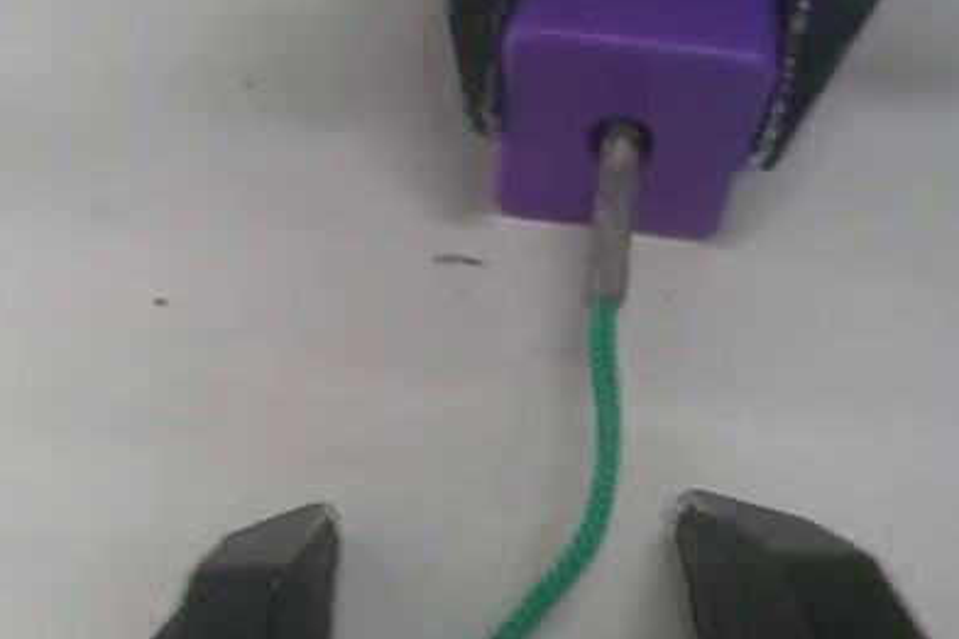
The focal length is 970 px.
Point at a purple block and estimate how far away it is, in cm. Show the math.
Position in the image: (649, 18)
Endpoints: (504, 42), (777, 69)
Span in pixels = sqrt((777 - 504)**2 + (69 - 42)**2) = 274 px
Real span ~ 2.7 cm
Depth = focal length * real span / span in pixels = 970 * 2.7 / 274 = 9.6 cm
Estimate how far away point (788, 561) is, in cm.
7.5
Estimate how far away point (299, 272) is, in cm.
11.9
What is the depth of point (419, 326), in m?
0.12
